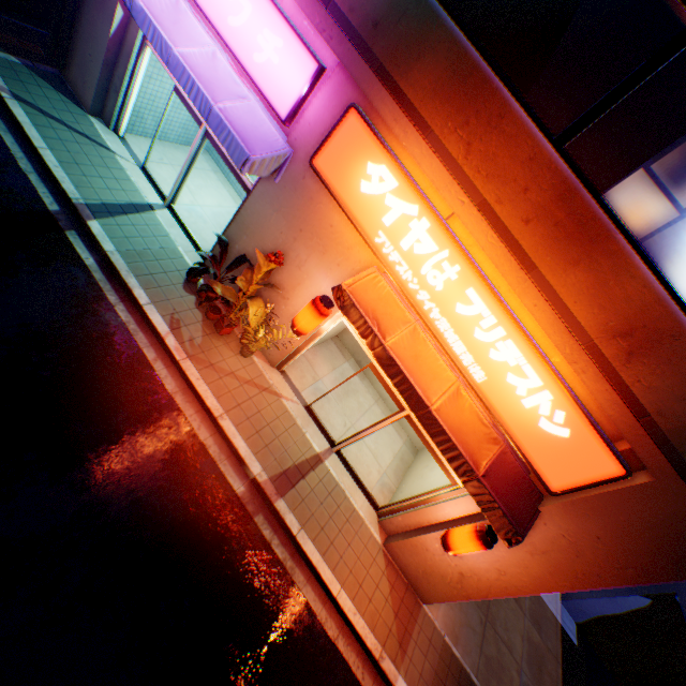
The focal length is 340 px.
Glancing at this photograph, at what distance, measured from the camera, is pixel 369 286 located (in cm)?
615

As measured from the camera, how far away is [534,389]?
17.7ft

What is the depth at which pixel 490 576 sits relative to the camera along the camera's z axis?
6.70m

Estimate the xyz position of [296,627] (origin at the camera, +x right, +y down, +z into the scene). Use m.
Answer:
(-0.82, 4.99, 6.02)

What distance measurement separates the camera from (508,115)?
450 centimetres

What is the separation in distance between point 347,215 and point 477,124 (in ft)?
7.76

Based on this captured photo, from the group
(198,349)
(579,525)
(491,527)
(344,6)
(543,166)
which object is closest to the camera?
(543,166)

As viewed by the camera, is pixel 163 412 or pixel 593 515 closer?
pixel 593 515

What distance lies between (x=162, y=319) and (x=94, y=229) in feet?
7.75

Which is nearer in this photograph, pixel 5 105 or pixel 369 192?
pixel 369 192

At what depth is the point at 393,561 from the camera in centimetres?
789

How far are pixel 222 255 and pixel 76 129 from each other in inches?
199

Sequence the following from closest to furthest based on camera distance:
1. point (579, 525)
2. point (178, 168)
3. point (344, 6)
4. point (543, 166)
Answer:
1. point (543, 166)
2. point (344, 6)
3. point (579, 525)
4. point (178, 168)

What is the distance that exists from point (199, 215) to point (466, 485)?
9.29 m

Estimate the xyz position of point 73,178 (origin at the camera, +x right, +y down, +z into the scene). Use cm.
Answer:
(-586, -358, 746)

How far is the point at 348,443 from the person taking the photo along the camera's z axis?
317 inches

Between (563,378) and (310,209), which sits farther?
(310,209)

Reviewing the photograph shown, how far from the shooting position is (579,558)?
5.72 metres

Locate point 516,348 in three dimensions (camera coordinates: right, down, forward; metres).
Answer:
(2.71, 0.09, 5.37)

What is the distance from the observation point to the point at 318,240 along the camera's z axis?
678cm

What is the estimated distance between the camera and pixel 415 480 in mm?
8852

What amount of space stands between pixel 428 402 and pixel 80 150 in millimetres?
9570

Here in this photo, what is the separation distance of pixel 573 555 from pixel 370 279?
19.1 feet
